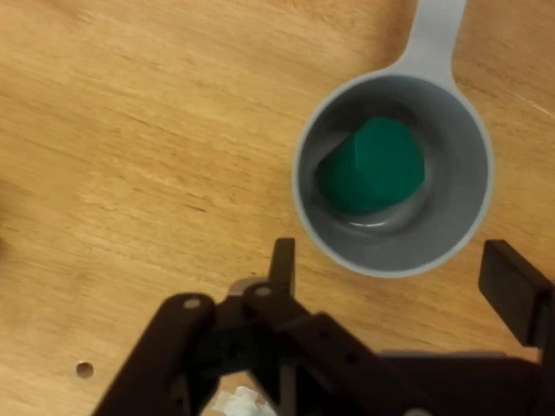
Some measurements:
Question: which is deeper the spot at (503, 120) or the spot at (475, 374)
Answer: The spot at (503, 120)

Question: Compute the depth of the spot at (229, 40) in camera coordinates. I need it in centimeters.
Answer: 23 centimetres

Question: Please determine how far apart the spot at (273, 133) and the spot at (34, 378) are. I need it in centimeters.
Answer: 19 centimetres

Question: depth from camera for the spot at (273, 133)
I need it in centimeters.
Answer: 23 centimetres

